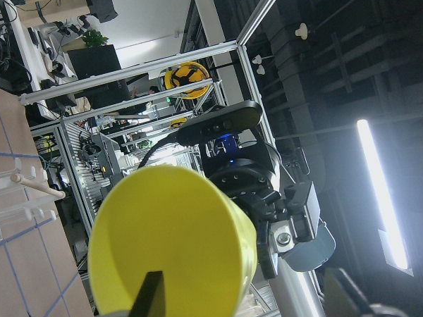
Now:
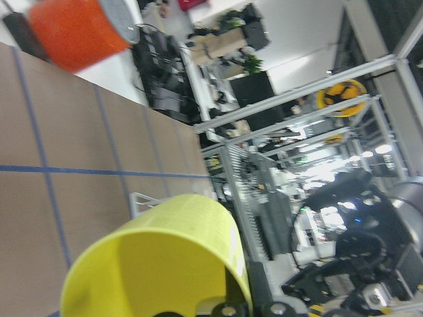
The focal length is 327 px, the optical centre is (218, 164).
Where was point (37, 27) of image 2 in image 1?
out of view
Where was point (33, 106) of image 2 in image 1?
out of view
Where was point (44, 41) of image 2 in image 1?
out of view
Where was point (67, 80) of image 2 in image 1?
out of view
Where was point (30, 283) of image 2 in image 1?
out of view
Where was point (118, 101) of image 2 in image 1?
out of view
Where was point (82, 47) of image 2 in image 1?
out of view
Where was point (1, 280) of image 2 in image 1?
out of view
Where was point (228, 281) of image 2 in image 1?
on the gripper
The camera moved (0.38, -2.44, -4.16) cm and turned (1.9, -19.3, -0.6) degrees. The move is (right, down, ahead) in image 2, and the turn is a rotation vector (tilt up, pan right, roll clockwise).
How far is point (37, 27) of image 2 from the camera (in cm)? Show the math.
In image 1: out of view, so can't triangulate
Estimated depth ≈ 79.8 cm
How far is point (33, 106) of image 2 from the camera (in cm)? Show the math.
In image 1: out of view, so can't triangulate
Estimated depth ≈ 66.4 cm
